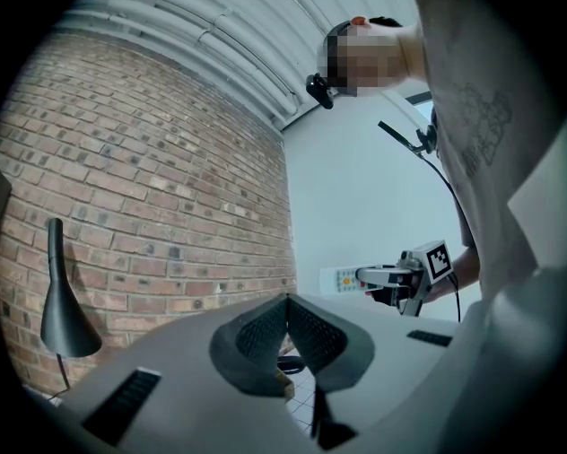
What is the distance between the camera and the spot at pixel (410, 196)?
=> 22 inches.
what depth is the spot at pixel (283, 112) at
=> 41 inches.
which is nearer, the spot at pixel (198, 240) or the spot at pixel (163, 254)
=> The spot at pixel (163, 254).
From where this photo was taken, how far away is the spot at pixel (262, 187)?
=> 34 inches.
